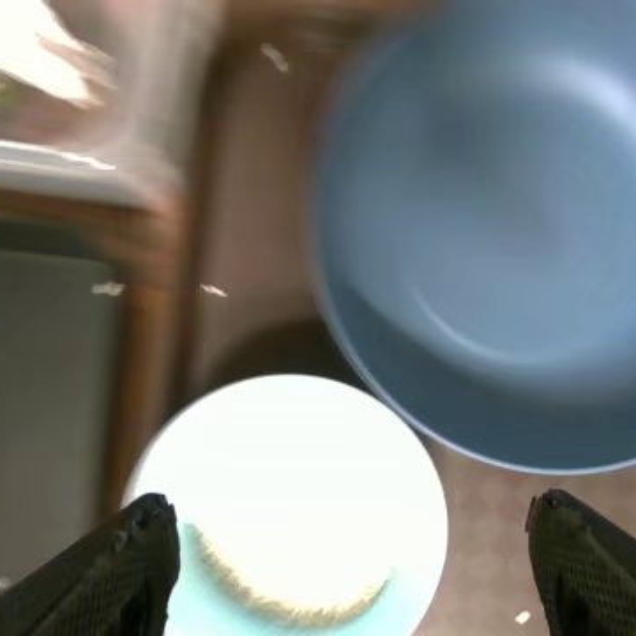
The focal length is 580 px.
Prompt: How far is it, along the gripper's heading, from the fingertips to the pale blue round dish @ (566, 188) (cm)? No need to be exact. Don't use digits.
Response: twenty-one centimetres

Prompt: The pale blue round dish @ (566, 188), left of the hand or right of it?
Response: right

